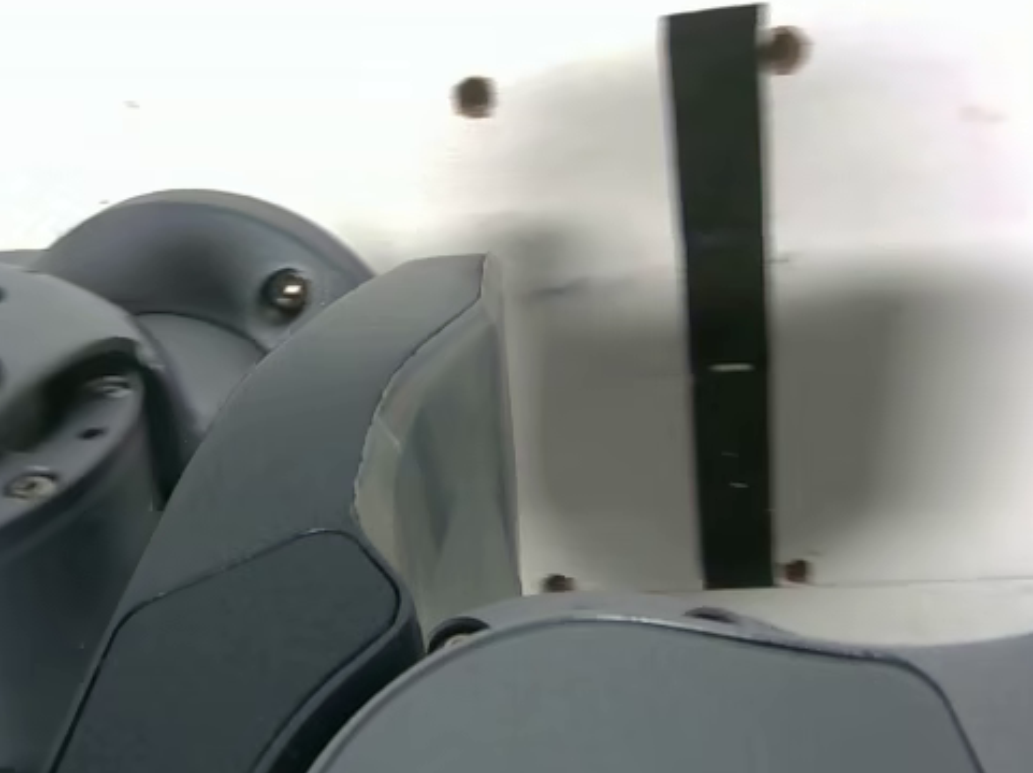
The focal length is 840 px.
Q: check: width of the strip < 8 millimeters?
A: No
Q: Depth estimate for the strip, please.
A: 194 millimeters
